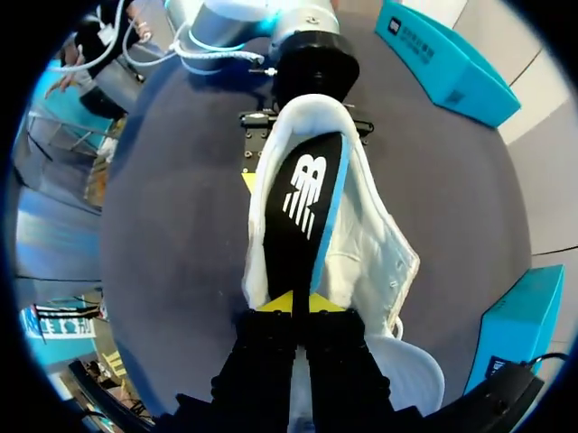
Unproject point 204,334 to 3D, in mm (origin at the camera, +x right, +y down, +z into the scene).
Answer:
(-114, 132, 174)

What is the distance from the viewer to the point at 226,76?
24.8 centimetres

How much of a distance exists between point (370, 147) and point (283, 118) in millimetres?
167

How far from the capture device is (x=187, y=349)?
0.17m

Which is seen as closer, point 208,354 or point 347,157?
point 347,157

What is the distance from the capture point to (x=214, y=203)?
204 mm

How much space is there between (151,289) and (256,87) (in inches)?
13.06

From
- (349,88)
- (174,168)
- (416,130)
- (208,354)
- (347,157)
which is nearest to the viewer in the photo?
(347,157)

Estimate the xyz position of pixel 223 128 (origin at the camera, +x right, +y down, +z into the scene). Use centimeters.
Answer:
(-10.8, -12.9, 22.4)

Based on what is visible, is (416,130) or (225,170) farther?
(416,130)

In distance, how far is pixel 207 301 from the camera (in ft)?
0.60

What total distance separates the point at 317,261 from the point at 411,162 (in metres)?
0.22

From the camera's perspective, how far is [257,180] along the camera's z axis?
0.384ft

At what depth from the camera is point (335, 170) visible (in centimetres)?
10.2

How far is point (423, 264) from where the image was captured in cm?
19.9

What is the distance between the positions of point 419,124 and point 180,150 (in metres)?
0.37

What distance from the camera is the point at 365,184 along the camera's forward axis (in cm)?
12.6

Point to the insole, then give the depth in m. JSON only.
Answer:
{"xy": [302, 203], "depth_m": 0.109}
